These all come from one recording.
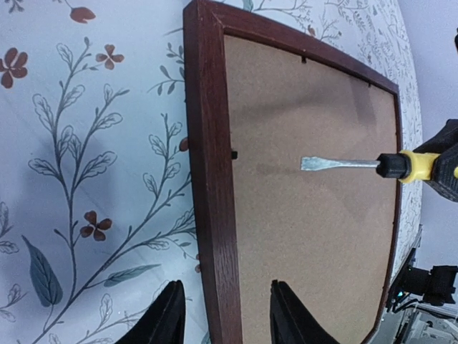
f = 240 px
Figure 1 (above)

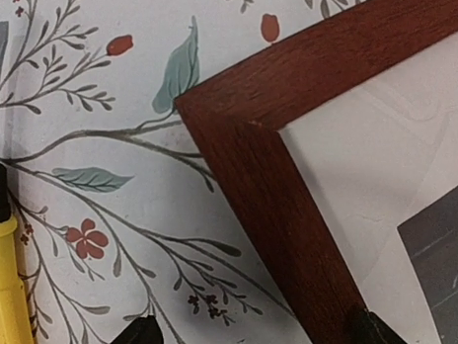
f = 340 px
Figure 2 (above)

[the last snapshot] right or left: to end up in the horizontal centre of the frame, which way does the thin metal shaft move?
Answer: right
